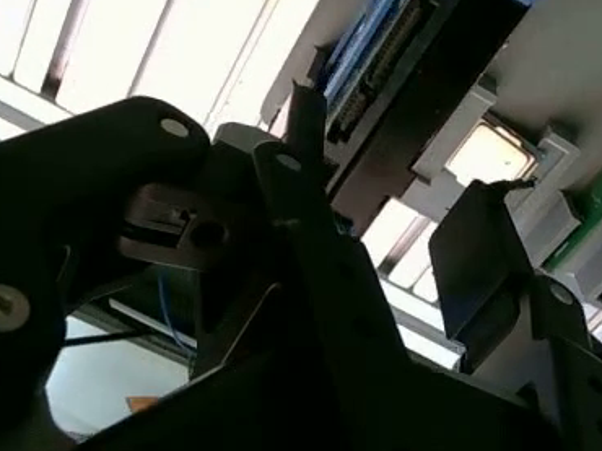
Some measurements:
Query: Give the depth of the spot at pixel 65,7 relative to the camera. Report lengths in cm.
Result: 30.3 cm
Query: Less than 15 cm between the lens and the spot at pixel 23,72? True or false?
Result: false
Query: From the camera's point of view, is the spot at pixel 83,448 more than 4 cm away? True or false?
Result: true
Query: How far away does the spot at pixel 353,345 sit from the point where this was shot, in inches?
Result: 3.0 in
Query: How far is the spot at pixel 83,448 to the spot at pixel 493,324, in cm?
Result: 8.0 cm
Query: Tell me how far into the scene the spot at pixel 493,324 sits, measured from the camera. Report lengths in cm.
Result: 11.9 cm
